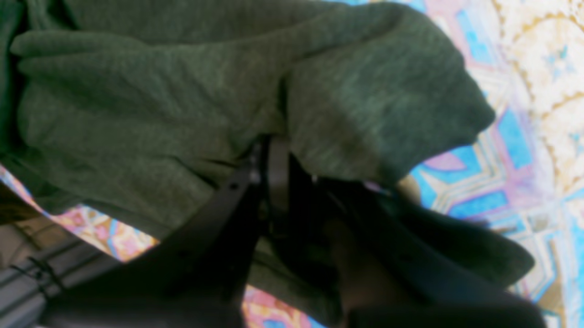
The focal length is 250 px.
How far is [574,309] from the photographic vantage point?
0.10 m

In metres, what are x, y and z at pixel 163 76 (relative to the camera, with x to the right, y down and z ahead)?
(-0.054, -0.037, 0.105)

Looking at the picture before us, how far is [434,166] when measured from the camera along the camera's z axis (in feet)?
0.32

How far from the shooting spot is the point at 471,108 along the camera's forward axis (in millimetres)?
81

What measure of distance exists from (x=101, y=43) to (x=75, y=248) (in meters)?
0.23

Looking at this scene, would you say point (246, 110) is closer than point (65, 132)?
Yes

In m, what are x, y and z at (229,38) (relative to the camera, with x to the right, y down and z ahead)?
(-0.025, -0.051, 0.101)

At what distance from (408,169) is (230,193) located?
0.202 ft

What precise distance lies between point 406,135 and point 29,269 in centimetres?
32.4

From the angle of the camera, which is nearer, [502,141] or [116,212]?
[502,141]

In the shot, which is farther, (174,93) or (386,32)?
(174,93)

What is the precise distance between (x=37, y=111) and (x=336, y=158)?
17.5 centimetres

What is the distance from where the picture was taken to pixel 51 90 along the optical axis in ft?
0.45

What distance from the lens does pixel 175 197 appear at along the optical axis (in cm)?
12.8

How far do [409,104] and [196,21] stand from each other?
96 millimetres

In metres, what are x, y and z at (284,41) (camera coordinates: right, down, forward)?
(-0.003, -0.044, 0.089)

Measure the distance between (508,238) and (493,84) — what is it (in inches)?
2.26

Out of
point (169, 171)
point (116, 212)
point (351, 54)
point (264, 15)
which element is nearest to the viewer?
point (351, 54)

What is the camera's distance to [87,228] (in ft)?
0.65

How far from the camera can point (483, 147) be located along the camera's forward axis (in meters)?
0.09

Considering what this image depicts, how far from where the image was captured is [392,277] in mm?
54

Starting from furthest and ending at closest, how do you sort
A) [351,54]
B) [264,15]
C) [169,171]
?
[169,171], [264,15], [351,54]

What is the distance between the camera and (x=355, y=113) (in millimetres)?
80
